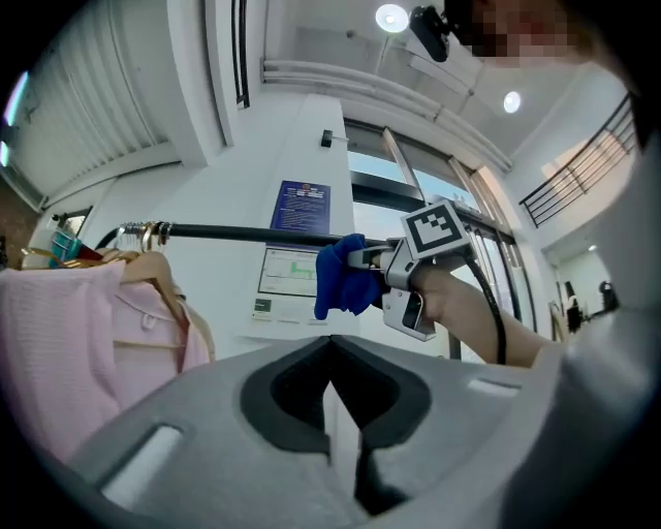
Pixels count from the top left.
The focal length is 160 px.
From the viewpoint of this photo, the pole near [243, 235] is 24.6 cm away.
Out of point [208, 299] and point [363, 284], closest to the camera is point [363, 284].
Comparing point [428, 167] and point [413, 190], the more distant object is point [428, 167].
